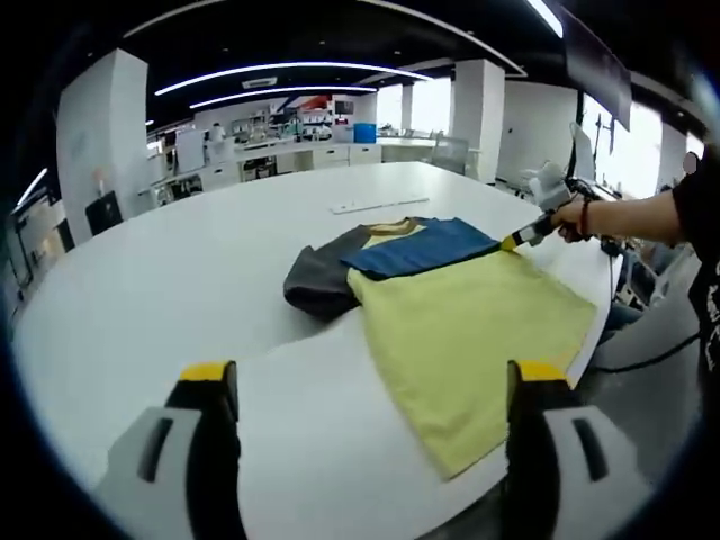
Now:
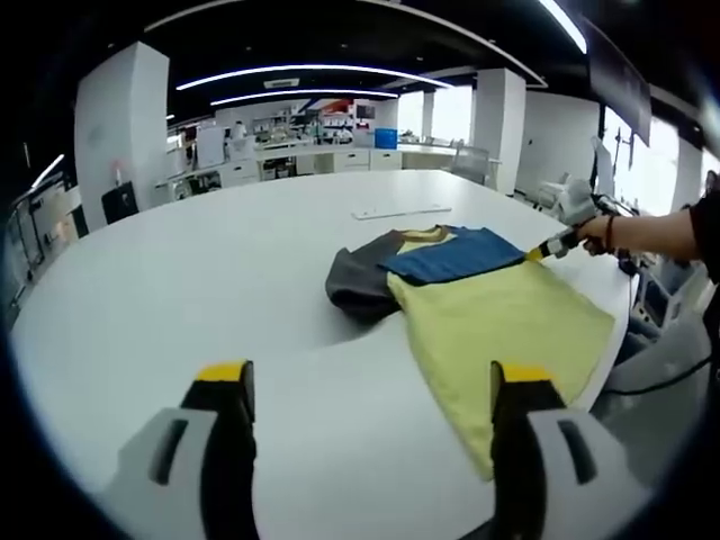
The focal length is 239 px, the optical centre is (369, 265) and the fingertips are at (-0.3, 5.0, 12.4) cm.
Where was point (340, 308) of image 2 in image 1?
[296, 306]
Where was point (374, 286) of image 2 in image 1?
[332, 282]
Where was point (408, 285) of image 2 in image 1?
[369, 280]
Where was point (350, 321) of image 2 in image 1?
[309, 318]
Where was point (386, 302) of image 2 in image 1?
[343, 298]
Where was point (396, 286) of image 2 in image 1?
[355, 281]
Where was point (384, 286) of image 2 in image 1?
[343, 282]
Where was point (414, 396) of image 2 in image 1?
[370, 393]
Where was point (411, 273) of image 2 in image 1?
[372, 268]
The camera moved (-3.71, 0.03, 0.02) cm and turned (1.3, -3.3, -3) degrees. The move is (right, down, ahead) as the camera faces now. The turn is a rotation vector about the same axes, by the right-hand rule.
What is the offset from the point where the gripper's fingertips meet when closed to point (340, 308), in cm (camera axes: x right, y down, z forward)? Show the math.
Same point in image 1: (296, 306)
Lens distortion: too large to triangulate
Depth by eye ≈ 26.8 cm
Right of the camera ≈ -3.3 cm
Down from the camera ≈ 5.0 cm
Offset = (right, down, depth) - fingertips = (-3.3, 5.0, 26.8) - (-0.3, 5.0, 12.4) = (-3.0, 0.0, 14.4) cm
Between the fingers? no
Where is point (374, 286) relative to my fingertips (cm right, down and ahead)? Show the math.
Same point in image 1: (332, 282)
Lens distortion: small
Corrected for the turn = (332, 282) rotated by (-1.3, 3.3, 3) degrees = (345, 286)
Parallax in x = 345 - 374 = -29 px
Pixels from centre = 345 - 369 = -24 px
Depth = (focal length · move right - pixels from centre · move ahead) / parallax = (239 · (-3.71) - (-24) · 0.02) / (-29) = (-886.69 - (-0.48)) / (-29) = -886.21 / (-29) = 30.6 cm
Right of the camera = (x - centre x) · depth / focal length = (374 - 369) · 30.6 / 239 = 0.6 cm
Down from the camera = (y - centre y) · depth / focal length = (286 - 265) · 30.6 / 239 = 2.7 cm
Offset = (right, down, depth) - fingertips = (0.6, 2.7, 30.6) - (-0.3, 5.0, 12.4) = (0.9, -2.3, 18.2) cm
Between the fingers? no
